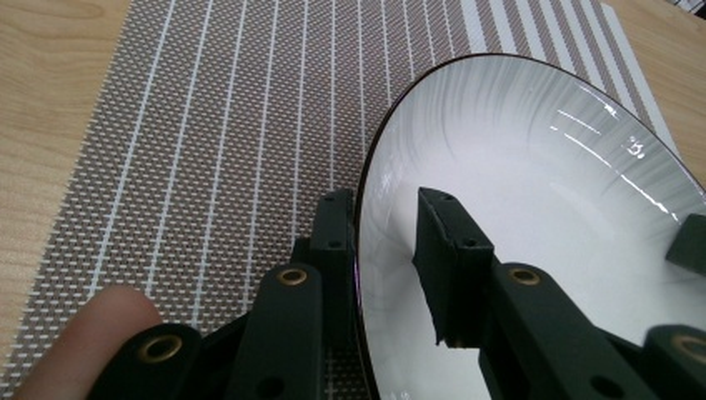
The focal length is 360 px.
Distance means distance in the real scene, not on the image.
Pixel 372,135 is how far from pixel 292,57?

0.045 m

Could you estimate how far pixel 24,189 is from the camera?

0.095 m

What's the camera depth reading for pixel 433,334?

0.094 m

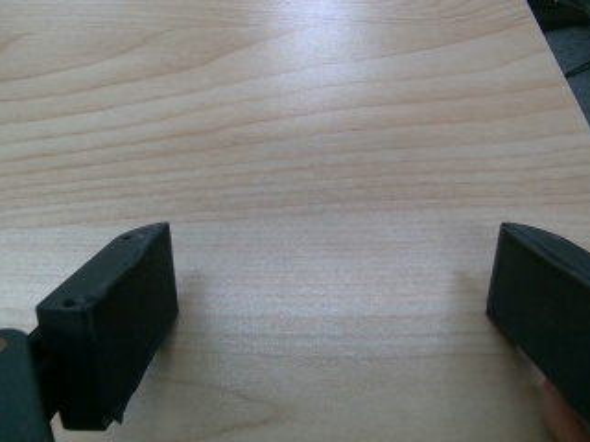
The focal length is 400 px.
Pixel 207,319 is how far from pixel 179,247?

0.022 m

Could you estimate how far pixel 8,314 is from the camera?

0.102 m

What's the camera depth reading for pixel 179,247?

0.111 m

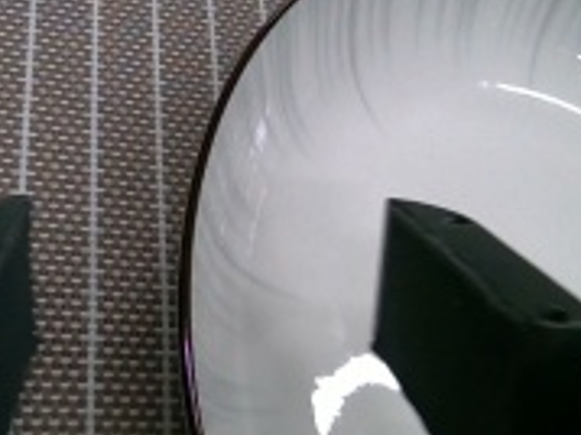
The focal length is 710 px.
Pixel 433,335 is how far from pixel 514,323?

0.016 m

Could you estimate how far pixel 332,82 is from the camera?

0.137 m

What's the camera depth reading for pixel 472,280?

0.081 m

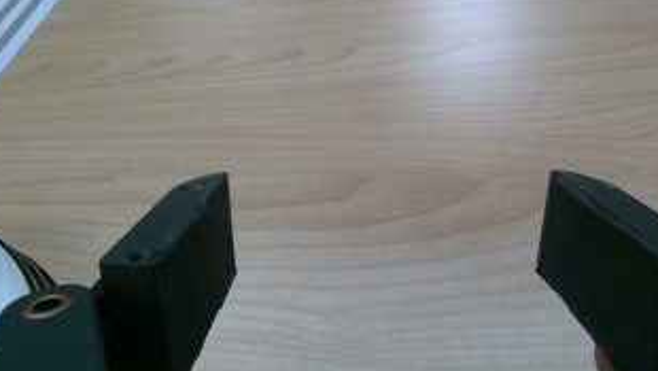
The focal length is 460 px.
Pixel 470,174 is how far from pixel 276,128?

0.103 m

Could you estimate how far pixel 77,96 is from the camera?

0.294 m

What's the camera depth reading for pixel 276,128?

0.247 m

